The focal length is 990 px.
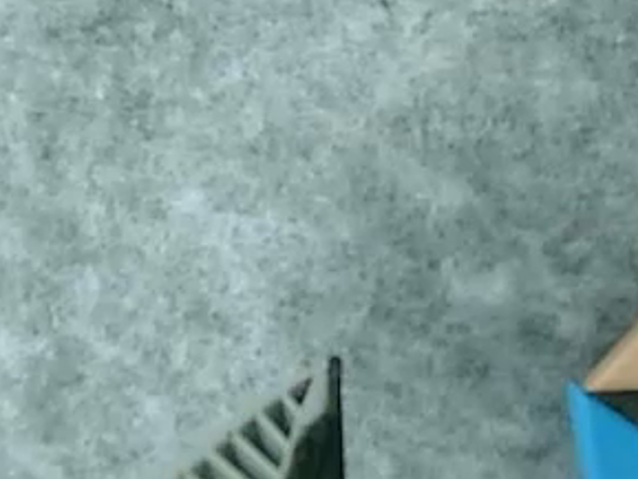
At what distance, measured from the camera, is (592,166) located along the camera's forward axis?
0.437 ft

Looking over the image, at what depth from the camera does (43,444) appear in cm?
14.5

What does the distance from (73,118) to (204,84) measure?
1.8cm

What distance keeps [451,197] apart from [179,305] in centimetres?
4.0

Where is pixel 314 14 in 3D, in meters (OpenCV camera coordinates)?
(0.000, -0.030, 0.137)

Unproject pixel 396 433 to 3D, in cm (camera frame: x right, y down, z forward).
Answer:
(1.1, 2.7, 13.9)

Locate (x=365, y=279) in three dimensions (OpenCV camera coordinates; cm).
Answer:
(0.6, 0.5, 13.8)

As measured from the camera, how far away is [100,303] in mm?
143

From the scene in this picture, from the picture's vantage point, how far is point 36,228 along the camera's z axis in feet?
0.469

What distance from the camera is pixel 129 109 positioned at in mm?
140

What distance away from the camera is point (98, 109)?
0.140 meters

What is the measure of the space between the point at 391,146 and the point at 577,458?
5.0 cm

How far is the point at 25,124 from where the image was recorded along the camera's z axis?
0.464 feet

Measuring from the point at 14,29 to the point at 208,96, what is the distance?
0.027 m

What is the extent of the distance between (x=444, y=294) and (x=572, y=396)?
0.073 ft

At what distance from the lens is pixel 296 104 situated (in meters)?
0.138

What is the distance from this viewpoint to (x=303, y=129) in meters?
0.138

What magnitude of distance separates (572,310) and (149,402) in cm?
6.0
